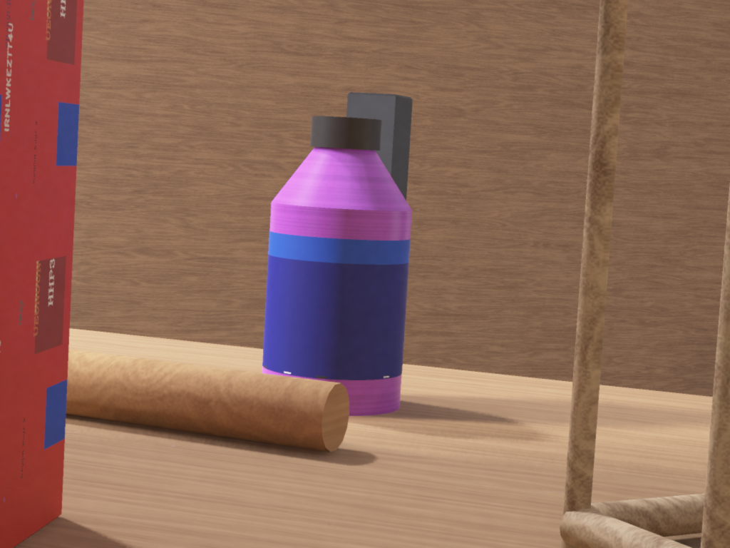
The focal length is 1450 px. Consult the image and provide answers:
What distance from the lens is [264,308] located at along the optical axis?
161.12 inches

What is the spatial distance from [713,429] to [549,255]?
4059 millimetres

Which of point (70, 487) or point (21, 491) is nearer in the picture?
point (21, 491)

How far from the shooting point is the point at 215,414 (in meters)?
0.530

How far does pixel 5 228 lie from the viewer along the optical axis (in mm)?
359

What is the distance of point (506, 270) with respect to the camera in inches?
171.04

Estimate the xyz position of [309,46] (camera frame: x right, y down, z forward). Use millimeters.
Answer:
(-156, -636, 4063)

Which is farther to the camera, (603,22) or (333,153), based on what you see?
(333,153)

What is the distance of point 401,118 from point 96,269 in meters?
1.443

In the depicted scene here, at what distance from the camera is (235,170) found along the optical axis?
158.44 inches

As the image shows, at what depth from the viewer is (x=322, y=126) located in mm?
610

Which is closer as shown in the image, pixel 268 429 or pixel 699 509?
pixel 699 509

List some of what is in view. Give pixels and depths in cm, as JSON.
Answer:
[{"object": "bottle", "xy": [340, 268], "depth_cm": 59.6}]

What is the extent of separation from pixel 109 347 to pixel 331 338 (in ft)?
0.654

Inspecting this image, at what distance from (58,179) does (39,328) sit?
0.041m

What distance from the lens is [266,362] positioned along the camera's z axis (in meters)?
0.618

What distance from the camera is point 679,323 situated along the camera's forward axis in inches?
180.04

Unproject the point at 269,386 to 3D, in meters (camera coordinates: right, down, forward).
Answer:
(-0.035, 0.041, 0.526)
